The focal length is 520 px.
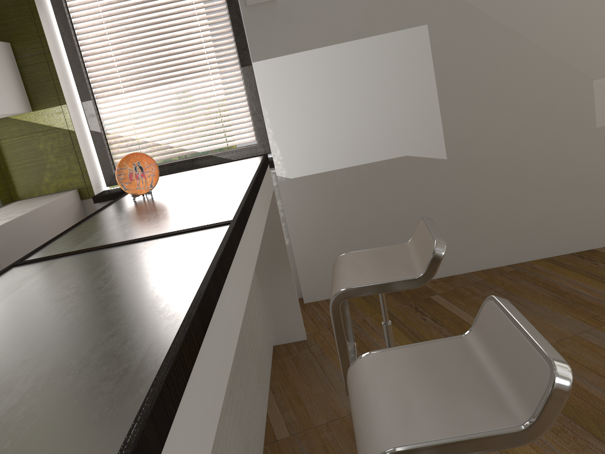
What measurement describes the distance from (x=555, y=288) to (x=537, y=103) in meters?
1.17

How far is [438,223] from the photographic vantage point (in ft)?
11.6

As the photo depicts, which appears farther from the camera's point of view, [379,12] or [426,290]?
[426,290]

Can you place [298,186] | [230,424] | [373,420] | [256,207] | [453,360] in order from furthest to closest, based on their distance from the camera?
[298,186]
[256,207]
[230,424]
[453,360]
[373,420]

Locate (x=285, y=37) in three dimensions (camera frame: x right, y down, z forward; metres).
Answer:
(-0.11, -1.16, 3.21)

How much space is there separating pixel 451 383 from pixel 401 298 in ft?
7.42

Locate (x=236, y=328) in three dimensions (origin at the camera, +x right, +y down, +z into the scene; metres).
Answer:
(-0.15, 0.23, 1.19)

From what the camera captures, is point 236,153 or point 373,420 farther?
point 236,153

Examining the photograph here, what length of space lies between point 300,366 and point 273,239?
0.72 metres

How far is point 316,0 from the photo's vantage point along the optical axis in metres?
3.15

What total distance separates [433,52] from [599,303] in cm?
174

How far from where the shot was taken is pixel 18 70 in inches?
131

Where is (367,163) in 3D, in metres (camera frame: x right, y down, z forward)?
(0.43, -0.41, 3.41)

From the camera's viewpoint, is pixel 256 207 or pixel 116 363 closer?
pixel 116 363

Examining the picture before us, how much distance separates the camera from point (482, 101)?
10.9 ft

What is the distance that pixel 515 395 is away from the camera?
1092 mm

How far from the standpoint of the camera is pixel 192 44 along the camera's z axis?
3.50 metres

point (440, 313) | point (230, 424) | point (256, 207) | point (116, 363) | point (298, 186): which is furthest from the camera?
point (298, 186)

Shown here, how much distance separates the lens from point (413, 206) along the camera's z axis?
3.49 m

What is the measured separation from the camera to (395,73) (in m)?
3.27

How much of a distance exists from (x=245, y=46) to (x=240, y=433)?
8.20 feet

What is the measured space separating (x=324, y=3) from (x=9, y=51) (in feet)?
6.49

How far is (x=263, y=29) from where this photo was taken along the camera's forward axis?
10.5 ft
